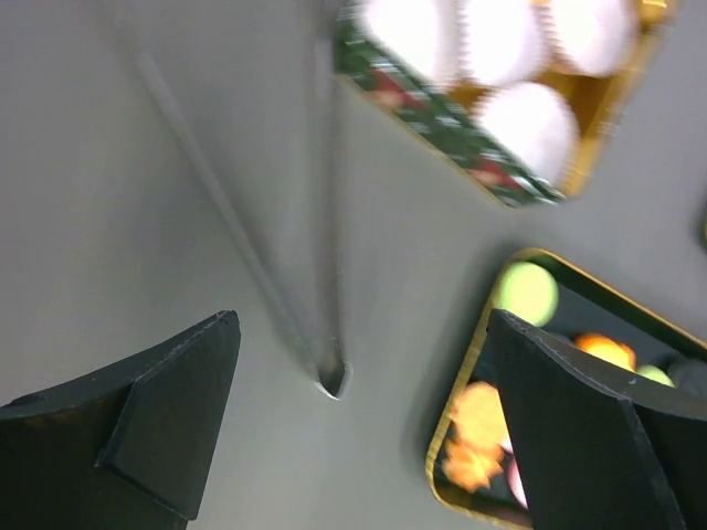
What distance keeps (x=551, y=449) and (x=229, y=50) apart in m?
0.254

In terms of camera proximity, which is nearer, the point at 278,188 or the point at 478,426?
the point at 278,188

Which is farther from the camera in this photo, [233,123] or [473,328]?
[473,328]

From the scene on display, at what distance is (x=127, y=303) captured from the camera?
0.772ft

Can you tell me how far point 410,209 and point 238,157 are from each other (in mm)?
113

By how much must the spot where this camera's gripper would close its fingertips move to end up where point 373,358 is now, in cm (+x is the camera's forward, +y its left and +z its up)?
(13.2, -0.9, -4.1)

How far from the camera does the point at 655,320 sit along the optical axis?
33.0 centimetres

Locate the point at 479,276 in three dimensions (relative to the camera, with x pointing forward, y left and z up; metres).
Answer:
(0.304, -0.085, -0.008)

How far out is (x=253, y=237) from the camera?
25.5 cm

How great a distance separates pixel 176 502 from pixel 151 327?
0.157m

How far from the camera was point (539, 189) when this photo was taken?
10.34 inches

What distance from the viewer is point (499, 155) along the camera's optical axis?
253mm

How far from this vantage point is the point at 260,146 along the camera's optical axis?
0.255 meters

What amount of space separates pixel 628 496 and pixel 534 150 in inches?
9.75

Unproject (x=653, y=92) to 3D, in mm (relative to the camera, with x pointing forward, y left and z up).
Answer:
(352, -243, 143)

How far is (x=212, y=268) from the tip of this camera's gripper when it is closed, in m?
0.132

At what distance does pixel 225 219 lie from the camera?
0.821 ft

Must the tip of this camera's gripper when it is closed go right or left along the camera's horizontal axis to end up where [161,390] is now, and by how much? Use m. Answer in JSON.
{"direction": "left", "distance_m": 0.044}

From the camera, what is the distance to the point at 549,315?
0.319m

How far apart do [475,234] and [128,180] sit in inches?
8.66

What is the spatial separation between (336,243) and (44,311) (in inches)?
6.38

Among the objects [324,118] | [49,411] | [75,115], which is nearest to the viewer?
[49,411]

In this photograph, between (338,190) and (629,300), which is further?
(629,300)

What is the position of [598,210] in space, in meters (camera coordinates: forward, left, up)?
(0.337, -0.188, 0.044)

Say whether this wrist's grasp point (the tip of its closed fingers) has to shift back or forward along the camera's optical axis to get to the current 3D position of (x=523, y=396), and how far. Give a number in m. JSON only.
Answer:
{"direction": "back", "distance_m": 0.033}

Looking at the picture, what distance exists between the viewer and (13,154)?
0.217m

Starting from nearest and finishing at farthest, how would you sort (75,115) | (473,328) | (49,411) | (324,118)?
1. (49,411)
2. (75,115)
3. (324,118)
4. (473,328)
